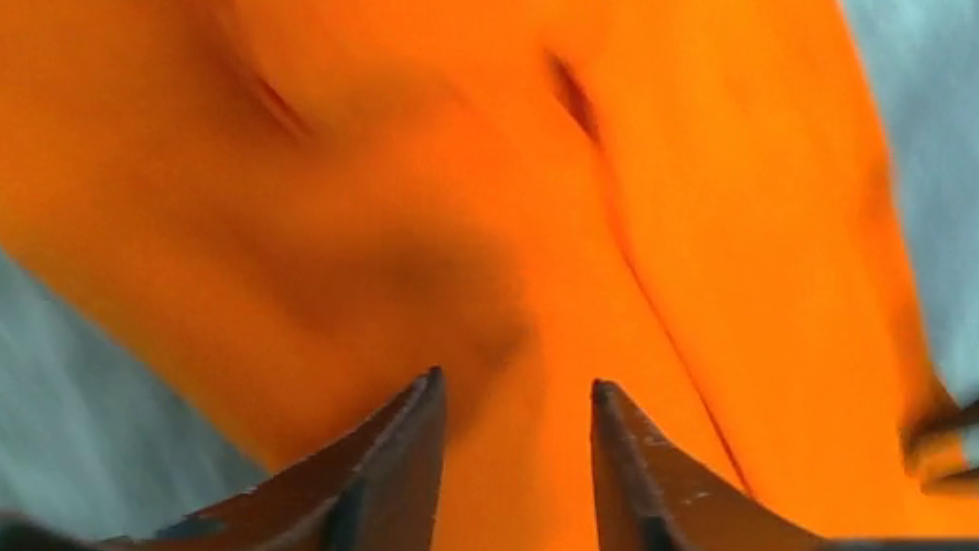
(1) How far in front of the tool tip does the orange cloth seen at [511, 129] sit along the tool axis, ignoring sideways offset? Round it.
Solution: 2 inches along the approach axis.
